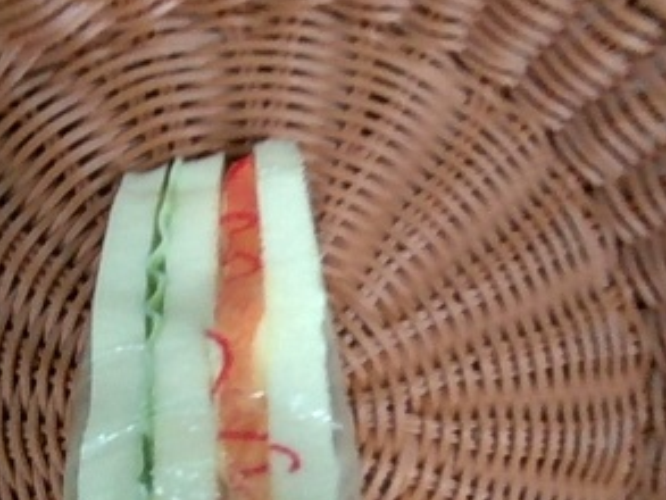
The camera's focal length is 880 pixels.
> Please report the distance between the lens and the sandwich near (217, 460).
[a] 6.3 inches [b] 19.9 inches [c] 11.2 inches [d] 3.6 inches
a
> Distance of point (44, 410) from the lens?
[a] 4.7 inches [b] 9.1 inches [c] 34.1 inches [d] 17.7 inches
b
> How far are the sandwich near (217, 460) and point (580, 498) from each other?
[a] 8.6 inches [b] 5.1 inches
b
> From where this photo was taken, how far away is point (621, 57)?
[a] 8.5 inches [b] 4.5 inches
a
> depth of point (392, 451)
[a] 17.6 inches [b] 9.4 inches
b
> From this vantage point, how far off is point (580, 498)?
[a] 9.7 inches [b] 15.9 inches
a
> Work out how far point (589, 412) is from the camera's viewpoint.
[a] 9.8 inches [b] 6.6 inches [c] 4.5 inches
a
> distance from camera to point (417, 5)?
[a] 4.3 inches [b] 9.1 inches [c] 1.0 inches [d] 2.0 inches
b
